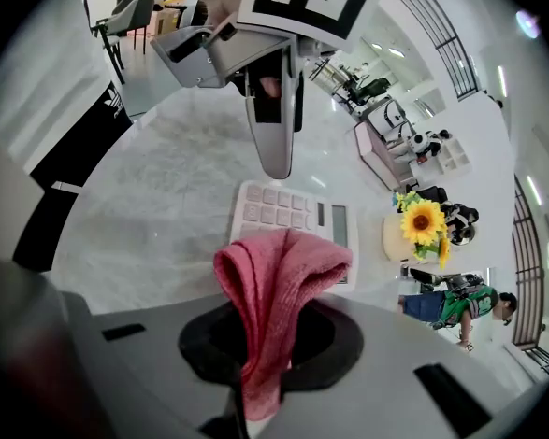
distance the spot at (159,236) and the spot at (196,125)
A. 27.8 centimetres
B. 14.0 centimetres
B
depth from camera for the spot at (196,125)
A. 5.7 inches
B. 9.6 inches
A
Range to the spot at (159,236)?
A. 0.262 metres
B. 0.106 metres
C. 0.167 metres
B
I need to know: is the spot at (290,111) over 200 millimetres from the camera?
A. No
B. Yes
A
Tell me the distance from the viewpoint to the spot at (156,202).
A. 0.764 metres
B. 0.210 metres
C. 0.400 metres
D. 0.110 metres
D
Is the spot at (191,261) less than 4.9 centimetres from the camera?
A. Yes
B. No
B
